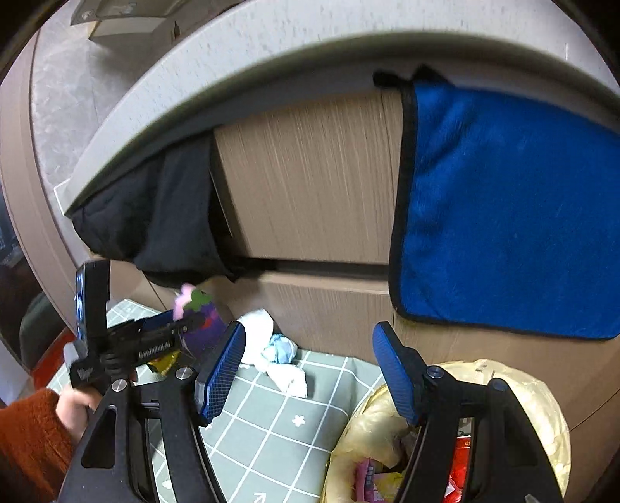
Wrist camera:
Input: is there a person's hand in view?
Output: yes, part of a hand with an orange-brown sleeve is visible at the left.
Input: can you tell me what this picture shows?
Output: a wide-angle view past two black gripper fingers shows a blue cloth and a black cloth hanging over wooden drawers under a pale countertop, with a checked mat, some crumpled items and a lined bin below, and a hand holding a black gripper device on the left.
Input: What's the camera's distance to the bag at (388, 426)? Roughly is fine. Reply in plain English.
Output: Depth: 0.17 m.
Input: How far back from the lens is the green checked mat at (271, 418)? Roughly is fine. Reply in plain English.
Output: 0.21 m from the camera.
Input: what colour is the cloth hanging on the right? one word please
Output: blue
